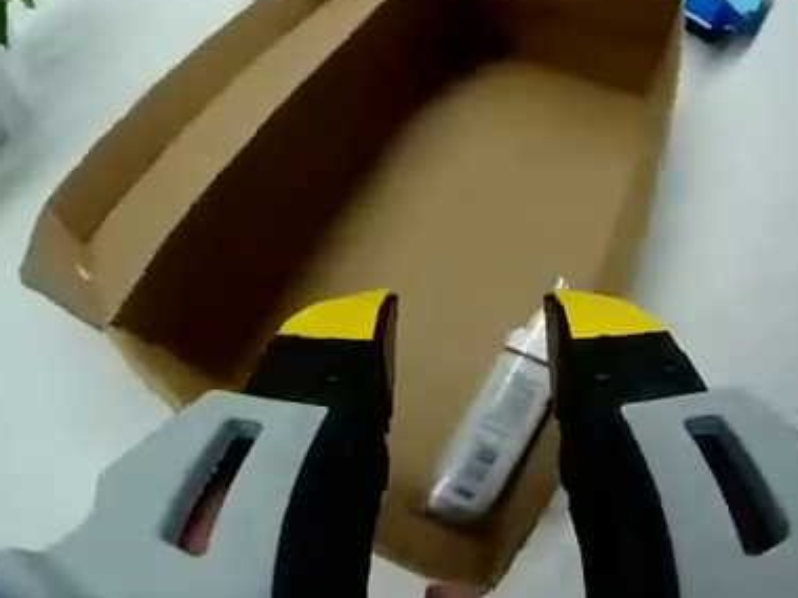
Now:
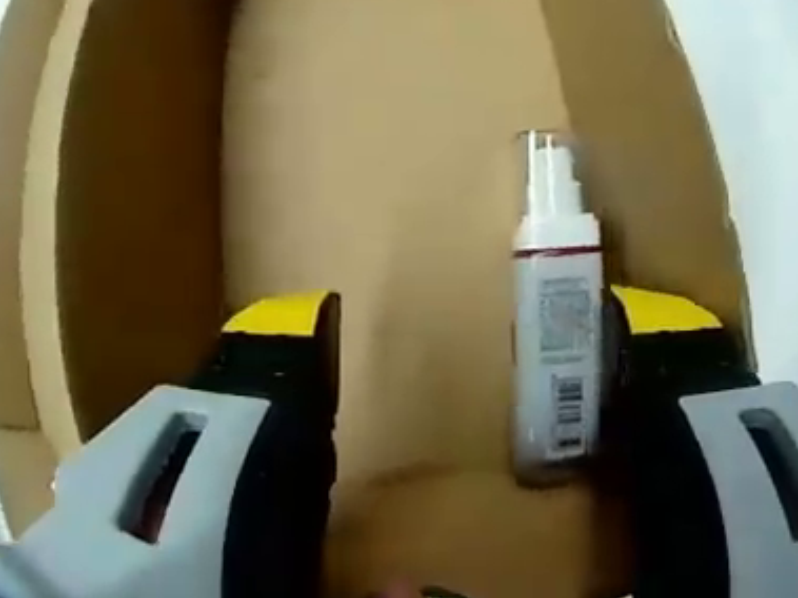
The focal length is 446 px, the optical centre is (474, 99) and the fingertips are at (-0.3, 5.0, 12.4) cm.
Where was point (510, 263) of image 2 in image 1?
[500, 353]
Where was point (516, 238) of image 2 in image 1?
[509, 339]
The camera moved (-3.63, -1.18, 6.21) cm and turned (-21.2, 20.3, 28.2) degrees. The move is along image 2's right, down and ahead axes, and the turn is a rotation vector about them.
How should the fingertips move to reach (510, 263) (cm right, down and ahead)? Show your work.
Same point in image 1: (500, 353)
Lens distortion: too large to triangulate
Estimated depth ≈ 15.6 cm
Right of the camera ≈ 1.3 cm
Down from the camera ≈ 6.0 cm
Offset = (right, down, depth) - fingertips = (1.3, 6.0, 15.6) - (-0.3, 5.0, 12.4) = (1.6, 1.0, 3.2) cm
Between the fingers? no
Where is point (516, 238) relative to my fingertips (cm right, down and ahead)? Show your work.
Same point in image 1: (509, 339)
Lens distortion: too large to triangulate
Estimated depth ≈ 13.8 cm
Right of the camera ≈ 1.4 cm
Down from the camera ≈ 4.5 cm
Offset = (right, down, depth) - fingertips = (1.4, 4.5, 13.8) - (-0.3, 5.0, 12.4) = (1.7, -0.5, 1.4) cm
Between the fingers? maybe
